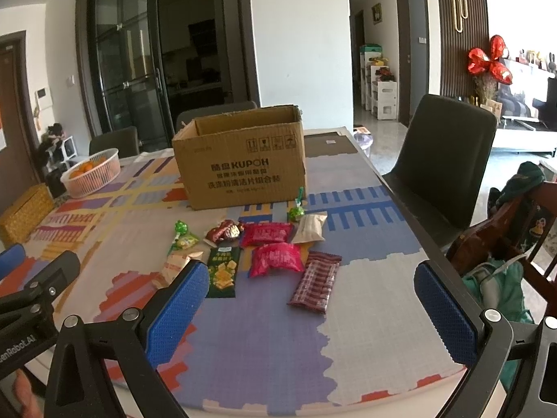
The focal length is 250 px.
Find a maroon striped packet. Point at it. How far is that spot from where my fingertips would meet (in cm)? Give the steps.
Where the fingertips would meet: at (314, 255), depth ≈ 12.9 cm
Maroon striped packet: at (315, 283), depth ≈ 28.4 cm
Ahead = object depth - fingertip depth = 28.4 - 12.9 = 15.5 cm
Right of the fingertips ≈ 0.3 cm
Down from the fingertips ≈ 7.8 cm
Straight-line distance = √(ahead² + right² + down²) = √(15.5² + 0.3² + 7.8²) = 17.4 cm
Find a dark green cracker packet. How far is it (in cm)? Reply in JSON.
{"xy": [224, 273], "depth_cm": 30.0}
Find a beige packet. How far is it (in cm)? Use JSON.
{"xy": [310, 227], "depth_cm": 35.3}
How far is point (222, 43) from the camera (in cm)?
150.7
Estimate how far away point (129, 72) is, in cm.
138.9
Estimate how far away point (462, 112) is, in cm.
65.7
